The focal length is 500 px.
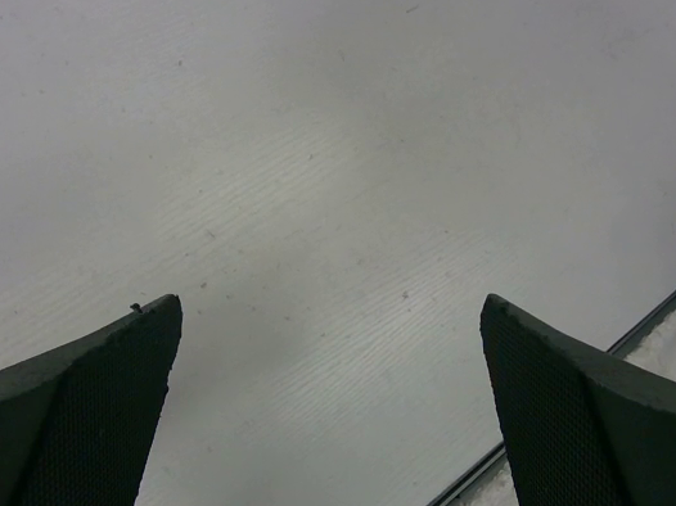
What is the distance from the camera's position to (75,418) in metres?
0.092

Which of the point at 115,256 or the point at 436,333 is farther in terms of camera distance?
the point at 436,333

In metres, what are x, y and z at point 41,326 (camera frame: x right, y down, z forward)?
(-0.158, 0.039, 0.270)

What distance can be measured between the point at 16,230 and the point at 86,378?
0.219 m

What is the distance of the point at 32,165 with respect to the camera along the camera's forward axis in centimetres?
27.7

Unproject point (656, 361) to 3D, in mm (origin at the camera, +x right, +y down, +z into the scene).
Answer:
(225, 77, 346)

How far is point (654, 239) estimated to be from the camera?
364 mm

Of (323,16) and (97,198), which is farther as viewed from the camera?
(323,16)

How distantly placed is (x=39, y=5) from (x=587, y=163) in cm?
36.7

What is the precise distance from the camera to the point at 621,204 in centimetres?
36.0

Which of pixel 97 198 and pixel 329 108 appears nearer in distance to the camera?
pixel 97 198

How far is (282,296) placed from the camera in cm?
30.0

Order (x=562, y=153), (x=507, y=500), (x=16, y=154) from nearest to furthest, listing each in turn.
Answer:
(x=16, y=154) → (x=507, y=500) → (x=562, y=153)

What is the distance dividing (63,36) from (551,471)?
32.1 centimetres

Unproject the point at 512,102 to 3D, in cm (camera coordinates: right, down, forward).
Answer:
(12.3, -10.7, 34.8)

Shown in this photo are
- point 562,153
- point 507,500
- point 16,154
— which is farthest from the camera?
point 562,153

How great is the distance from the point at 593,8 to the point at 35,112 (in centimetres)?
39.1

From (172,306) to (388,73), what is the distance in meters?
0.241

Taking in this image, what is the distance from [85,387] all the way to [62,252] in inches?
8.22

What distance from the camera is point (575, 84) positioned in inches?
14.22

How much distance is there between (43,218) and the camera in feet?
0.903

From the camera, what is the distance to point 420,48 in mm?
336

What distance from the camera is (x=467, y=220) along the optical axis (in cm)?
33.1
